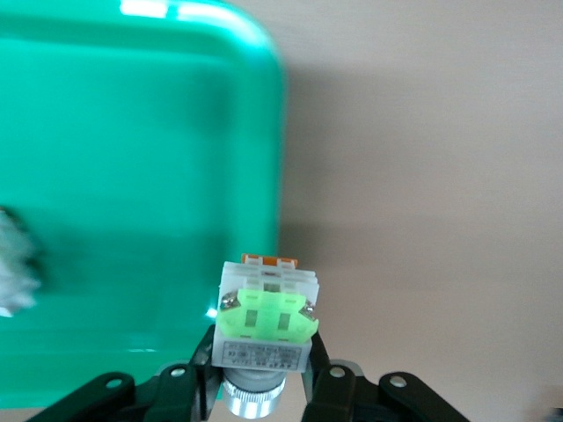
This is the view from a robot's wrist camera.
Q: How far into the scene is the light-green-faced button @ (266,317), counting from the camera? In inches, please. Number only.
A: 4.7
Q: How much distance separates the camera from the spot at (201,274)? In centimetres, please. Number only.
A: 24.4
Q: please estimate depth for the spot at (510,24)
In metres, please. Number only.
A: 0.193
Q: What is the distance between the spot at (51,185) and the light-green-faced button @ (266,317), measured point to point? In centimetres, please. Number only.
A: 17.1
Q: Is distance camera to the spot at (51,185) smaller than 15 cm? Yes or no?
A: No.
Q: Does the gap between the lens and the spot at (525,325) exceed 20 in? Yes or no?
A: No.
